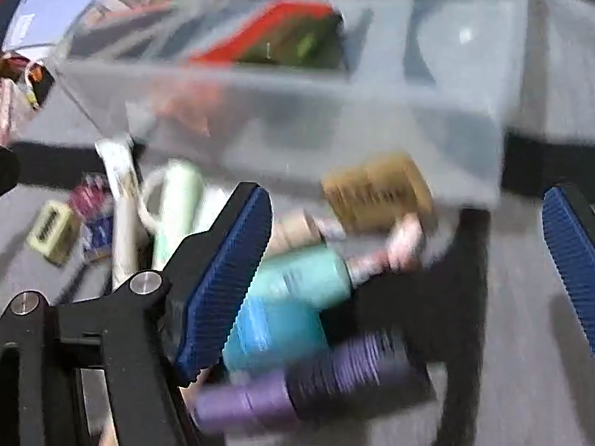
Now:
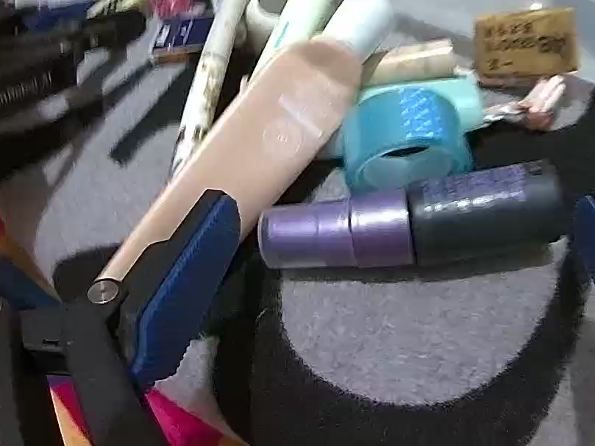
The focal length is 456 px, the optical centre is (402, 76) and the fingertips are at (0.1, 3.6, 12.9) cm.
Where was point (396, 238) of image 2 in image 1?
[286, 414]
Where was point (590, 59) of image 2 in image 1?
[448, 180]
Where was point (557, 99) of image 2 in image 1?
[413, 245]
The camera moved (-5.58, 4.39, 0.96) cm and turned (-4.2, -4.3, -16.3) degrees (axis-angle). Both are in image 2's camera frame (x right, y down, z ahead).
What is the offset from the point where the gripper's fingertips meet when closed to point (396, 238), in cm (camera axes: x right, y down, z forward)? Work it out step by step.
In image 1: (286, 414)
Lens distortion: too large to triangulate
Estimated depth ~ 11.7 cm
Right of the camera ~ -0.2 cm
Down from the camera ~ 4.3 cm
From the fingertips = (right, down, depth) - fingertips = (-0.2, 4.3, 11.7) - (0.1, 3.6, 12.9) = (-0.3, 0.7, -1.2) cm
If I closed now, would that point be between the fingertips? yes
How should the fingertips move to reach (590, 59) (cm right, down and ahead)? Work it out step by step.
In image 1: (448, 180)
Lens distortion: too large to triangulate
Estimated depth ~ 17.5 cm
Right of the camera ~ 7.7 cm
Down from the camera ~ -0.7 cm
From the fingertips = (right, down, depth) - fingertips = (7.7, -0.7, 17.5) - (0.1, 3.6, 12.9) = (7.6, -4.3, 4.6) cm
If I closed now, would that point be between the fingertips? no
